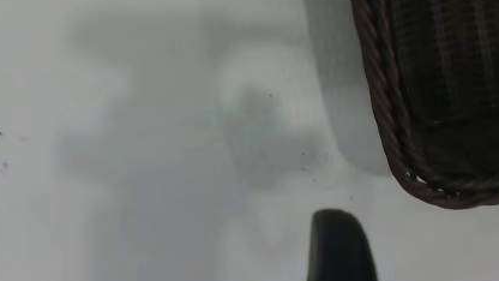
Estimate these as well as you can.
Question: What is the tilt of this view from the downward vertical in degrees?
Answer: about 7 deg

